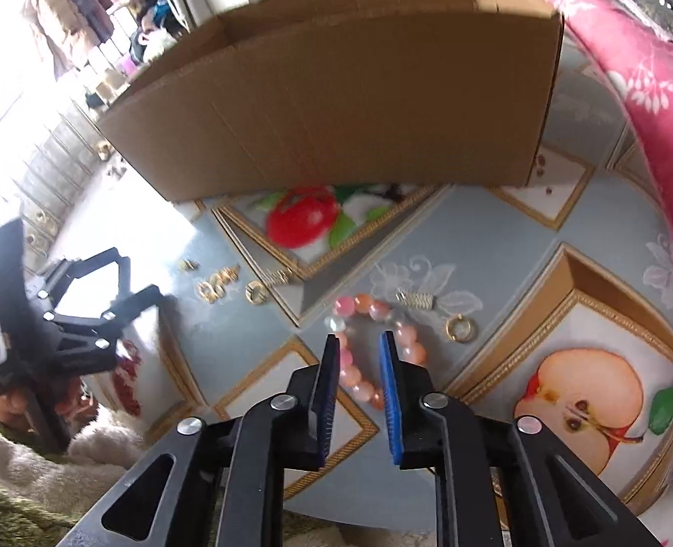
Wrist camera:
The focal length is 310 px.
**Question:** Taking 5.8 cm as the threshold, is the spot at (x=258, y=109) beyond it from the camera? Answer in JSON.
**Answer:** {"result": true}

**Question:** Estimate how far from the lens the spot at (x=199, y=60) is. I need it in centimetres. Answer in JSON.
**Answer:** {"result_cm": 24.6}

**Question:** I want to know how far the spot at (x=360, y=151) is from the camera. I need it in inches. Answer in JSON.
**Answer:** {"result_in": 6.4}

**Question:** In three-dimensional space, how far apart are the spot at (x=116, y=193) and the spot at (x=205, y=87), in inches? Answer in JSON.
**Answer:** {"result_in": 11.6}

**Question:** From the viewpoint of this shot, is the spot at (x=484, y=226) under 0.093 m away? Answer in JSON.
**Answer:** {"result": false}

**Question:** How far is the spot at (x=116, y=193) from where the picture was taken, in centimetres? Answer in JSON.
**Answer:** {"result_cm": 31.8}

